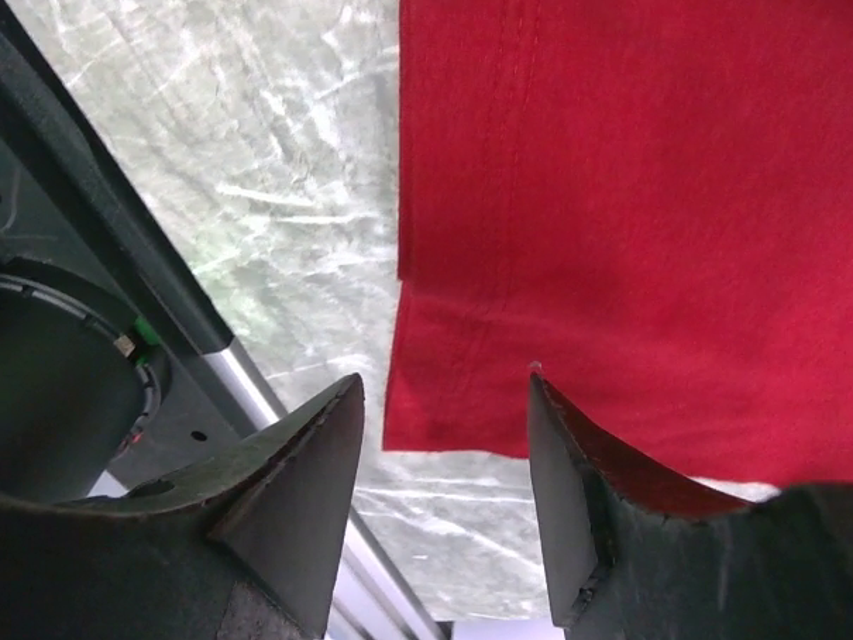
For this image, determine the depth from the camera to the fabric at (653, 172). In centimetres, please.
13.3
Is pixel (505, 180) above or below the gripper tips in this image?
above
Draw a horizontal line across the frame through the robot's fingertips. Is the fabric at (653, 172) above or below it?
above
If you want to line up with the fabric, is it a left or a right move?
right
